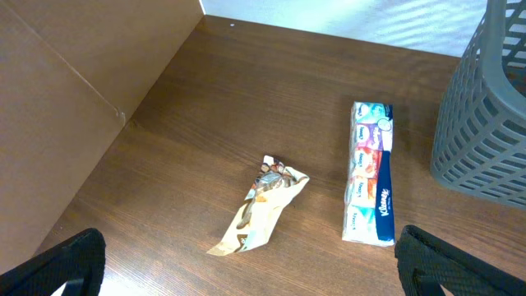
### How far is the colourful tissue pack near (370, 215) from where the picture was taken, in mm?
431 millimeters

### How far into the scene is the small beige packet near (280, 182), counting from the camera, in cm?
48.0 centimeters

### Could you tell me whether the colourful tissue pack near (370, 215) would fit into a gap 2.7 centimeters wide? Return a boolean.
False

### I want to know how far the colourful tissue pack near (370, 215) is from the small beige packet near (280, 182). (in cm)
15.8 centimeters

